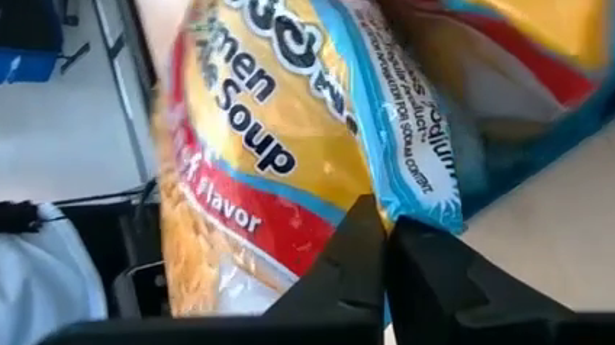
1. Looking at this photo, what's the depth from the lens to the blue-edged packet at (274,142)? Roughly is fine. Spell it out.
Eleven centimetres
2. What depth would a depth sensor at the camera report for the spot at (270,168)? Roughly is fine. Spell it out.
Eleven centimetres
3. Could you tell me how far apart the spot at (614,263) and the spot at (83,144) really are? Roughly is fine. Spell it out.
Two hundred ninety-eight centimetres
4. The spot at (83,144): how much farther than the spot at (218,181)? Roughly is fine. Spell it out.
Two hundred sixty-seven centimetres
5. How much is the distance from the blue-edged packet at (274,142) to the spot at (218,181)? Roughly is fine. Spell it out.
Two centimetres
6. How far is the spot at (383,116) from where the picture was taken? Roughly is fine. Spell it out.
Nine centimetres
